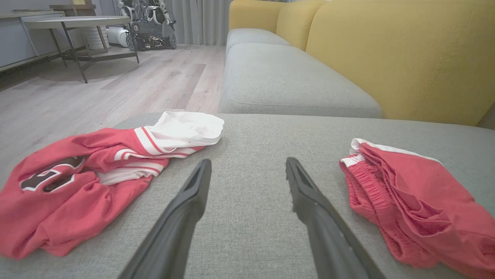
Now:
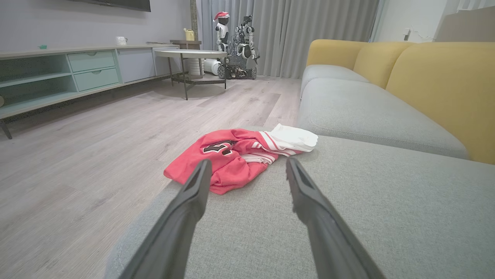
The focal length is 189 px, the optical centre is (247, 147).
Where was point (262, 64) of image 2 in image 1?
[180, 30]
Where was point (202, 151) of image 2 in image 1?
[20, 187]
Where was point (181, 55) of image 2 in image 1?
[62, 24]
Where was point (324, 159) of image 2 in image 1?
[234, 150]
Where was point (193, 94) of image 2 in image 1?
[95, 74]
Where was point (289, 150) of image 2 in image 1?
[184, 148]
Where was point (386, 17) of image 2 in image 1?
out of view
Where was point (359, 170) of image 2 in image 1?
[274, 160]
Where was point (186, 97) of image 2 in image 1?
[85, 80]
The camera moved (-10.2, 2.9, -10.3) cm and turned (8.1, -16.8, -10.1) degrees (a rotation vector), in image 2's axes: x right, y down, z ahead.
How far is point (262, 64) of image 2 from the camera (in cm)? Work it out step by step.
Match in image 1: (180, 30)
Lens distortion: small
Without the rotation = (180, 30) rotated by (-8.1, 16.8, 10.1) degrees = (257, 64)
Shift in x = 257 − 262 = -5 px, too small to triangulate
Depth by eye ≈ 372.1 cm
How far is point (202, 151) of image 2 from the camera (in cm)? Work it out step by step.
Match in image 1: (20, 187)
Lens distortion: too large to triangulate
Depth by eye ≈ 34.2 cm
